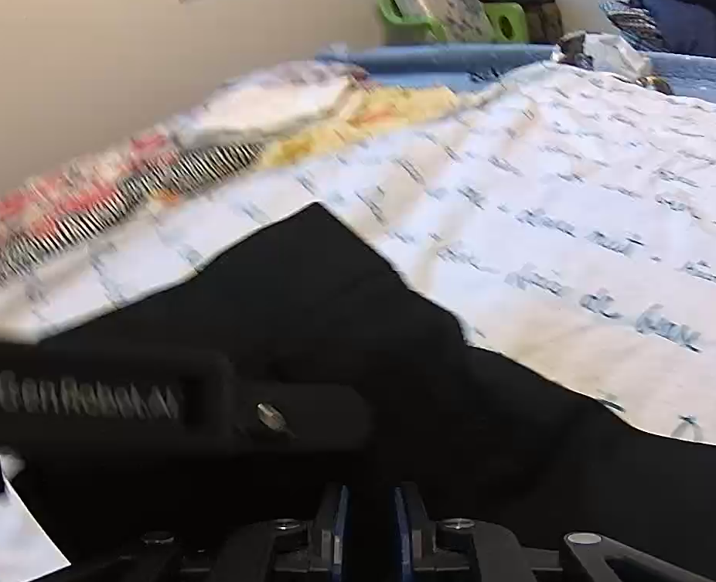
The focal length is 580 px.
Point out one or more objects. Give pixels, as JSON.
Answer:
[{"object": "pants", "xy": [345, 323]}]

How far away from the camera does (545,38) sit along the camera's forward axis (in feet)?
7.781

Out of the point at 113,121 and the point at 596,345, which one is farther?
the point at 113,121

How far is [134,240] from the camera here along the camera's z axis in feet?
1.739

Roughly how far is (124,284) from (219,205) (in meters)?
0.130

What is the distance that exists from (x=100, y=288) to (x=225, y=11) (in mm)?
1903

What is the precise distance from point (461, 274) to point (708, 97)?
74.6 centimetres

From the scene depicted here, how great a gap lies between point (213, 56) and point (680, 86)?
1690mm

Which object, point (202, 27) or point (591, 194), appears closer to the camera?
point (591, 194)

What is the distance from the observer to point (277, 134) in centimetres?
96.5

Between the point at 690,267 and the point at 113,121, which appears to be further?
the point at 113,121

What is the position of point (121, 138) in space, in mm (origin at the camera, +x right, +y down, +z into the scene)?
(-840, -562, 1920)

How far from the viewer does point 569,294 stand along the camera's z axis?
29.9cm

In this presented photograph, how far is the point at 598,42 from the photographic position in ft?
3.110

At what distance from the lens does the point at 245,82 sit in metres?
1.296

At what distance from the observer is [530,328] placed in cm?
28.2

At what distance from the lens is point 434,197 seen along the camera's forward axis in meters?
0.458

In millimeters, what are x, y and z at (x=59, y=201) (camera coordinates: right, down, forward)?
(-535, -175, 946)
